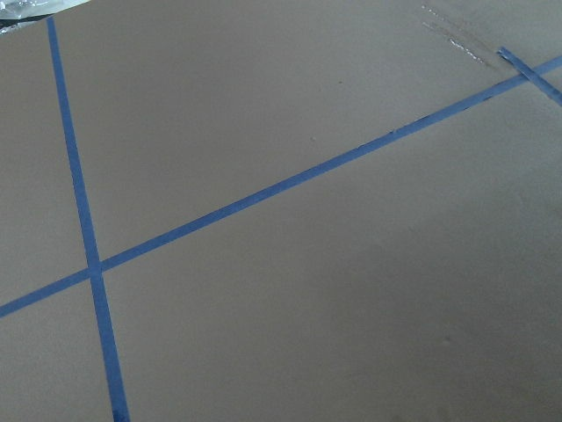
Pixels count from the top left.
Point (x=515, y=200) — depth? Reply in plain English.

Roughly 29.6 cm.

How far does point (x=250, y=191) lie from the point of view of this shot? Reply in plain English.

About 34.1 cm.

please estimate depth for point (x=101, y=204)
Reply in plain English.

About 36.0 cm.

